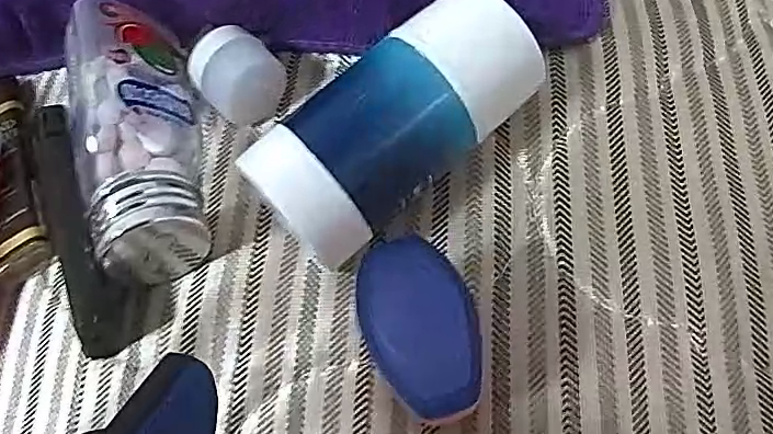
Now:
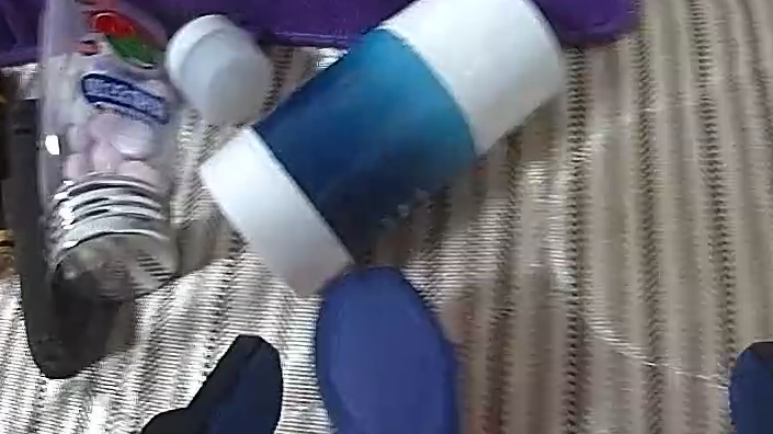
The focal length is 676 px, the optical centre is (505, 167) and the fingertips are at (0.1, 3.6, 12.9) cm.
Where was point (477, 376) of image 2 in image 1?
[484, 332]
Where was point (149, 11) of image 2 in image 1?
[165, 22]
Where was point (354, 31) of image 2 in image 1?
[362, 39]
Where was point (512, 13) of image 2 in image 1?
[501, 22]
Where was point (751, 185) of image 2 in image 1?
[710, 165]
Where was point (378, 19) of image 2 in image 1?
[387, 28]
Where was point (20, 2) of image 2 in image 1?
[42, 14]
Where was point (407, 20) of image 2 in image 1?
[413, 29]
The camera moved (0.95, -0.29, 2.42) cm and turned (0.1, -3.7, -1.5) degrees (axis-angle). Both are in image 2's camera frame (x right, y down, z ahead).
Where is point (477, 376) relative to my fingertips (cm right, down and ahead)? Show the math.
Same point in image 1: (484, 332)
Lens distortion: small
With the camera's turn undone = (484, 332) rotated by (-0.1, 3.7, 1.5) degrees = (523, 333)
Disparity in x = 523 - 477 = 46 px
Pixels from centre = 523 - 505 = 18 px
Depth = (focal length × move right - pixels from centre × move ahead) / disparity = (676 × 0.95 - 18 × 2.42) / 46 = (642.2 - 43.56) / 46 = 598.64 / 46 = 13.0 cm
Right of the camera ≈ -0.6 cm
Down from the camera ≈ 4.2 cm
From the fingertips = (right, down, depth) - fingertips = (-0.6, 4.2, 13.0) - (0.1, 3.6, 12.9) = (-0.7, 0.6, 0.1) cm
Between the fingers? yes
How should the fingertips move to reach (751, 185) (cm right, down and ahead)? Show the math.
Same point in image 1: (710, 165)
Lens distortion: small
With the camera's turn undone = (710, 165) rotated by (-0.1, 3.7, 1.5) degrees = (759, 172)
Disparity in y = 172 - 185 = -13 px
Pixels from centre = 172 - 167 = 5 px
Depth = (focal length × move down - pixels from centre × move ahead) / disparity = (676 × (-0.29) - 5 × 2.42) / (-13) = (-196.04 - 12.1) / (-13) = -208.14 / (-13) = 16.0 cm
Right of the camera ≈ 6.1 cm
Down from the camera ≈ 0.4 cm
From the fingertips = (right, down, depth) - fingertips = (6.1, 0.4, 16.0) - (0.1, 3.6, 12.9) = (6.0, -3.2, 3.1) cm
Between the fingers? no
